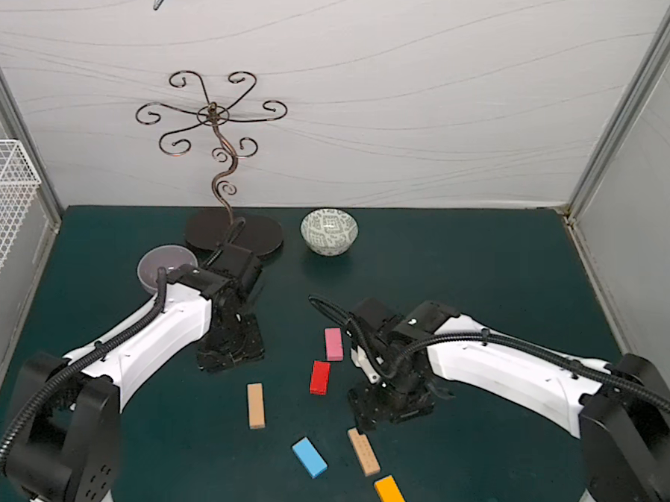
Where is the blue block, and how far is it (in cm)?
(311, 459), 87.2 cm
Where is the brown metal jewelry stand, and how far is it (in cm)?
(254, 234), 117.9 cm
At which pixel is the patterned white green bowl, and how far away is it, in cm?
(327, 231), 118.9 cm
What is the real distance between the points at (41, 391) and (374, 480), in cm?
57.3
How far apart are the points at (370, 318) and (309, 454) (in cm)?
29.4
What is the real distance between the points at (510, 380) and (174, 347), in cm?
35.0
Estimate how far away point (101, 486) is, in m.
0.493
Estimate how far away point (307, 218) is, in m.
1.162
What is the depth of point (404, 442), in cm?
90.7
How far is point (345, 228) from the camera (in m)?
1.172
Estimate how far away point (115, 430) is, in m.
0.486
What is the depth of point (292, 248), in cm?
116.8
